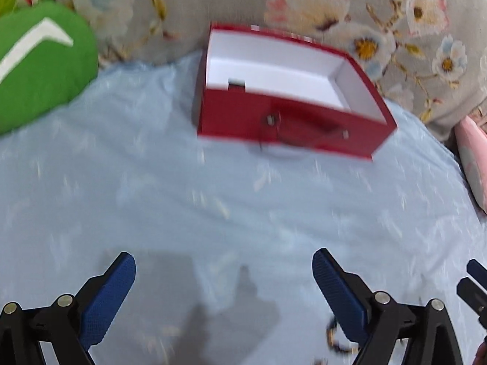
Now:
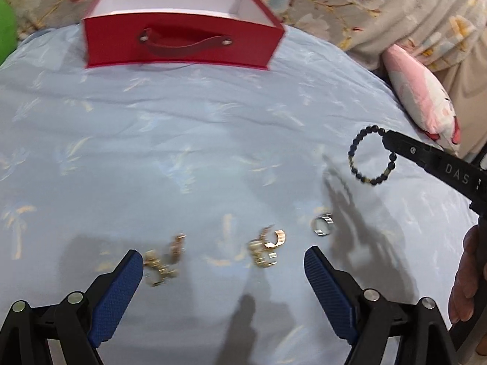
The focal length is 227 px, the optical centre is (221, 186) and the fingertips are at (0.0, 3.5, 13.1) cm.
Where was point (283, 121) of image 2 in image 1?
[389, 234]
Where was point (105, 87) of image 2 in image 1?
[230, 176]
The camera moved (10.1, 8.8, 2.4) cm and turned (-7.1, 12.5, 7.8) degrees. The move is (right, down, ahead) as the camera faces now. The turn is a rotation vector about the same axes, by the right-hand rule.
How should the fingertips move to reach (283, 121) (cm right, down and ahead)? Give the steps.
Match in image 1: (389, 234)
Lens distortion: too large to triangulate
Depth ≈ 28.0 cm
Right of the camera ≈ 8.1 cm
Down from the camera ≈ -8.4 cm
From the fingertips = (right, down, depth) − fingertips = (8.1, -8.4, 28.0) − (0.0, 3.5, 13.1) = (8.1, -11.9, 14.9) cm
Would closing now pinch that exact spot? no
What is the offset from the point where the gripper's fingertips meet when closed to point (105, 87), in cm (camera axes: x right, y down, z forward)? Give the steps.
Match in image 1: (230, 176)
Lens distortion: too large to triangulate
Depth ≈ 25.2 cm
Right of the camera ≈ -15.4 cm
Down from the camera ≈ -13.1 cm
From the fingertips = (right, down, depth) − fingertips = (-15.4, -13.1, 25.2) − (0.0, 3.5, 13.1) = (-15.4, -16.6, 12.1) cm
Would closing now pinch that exact spot? no
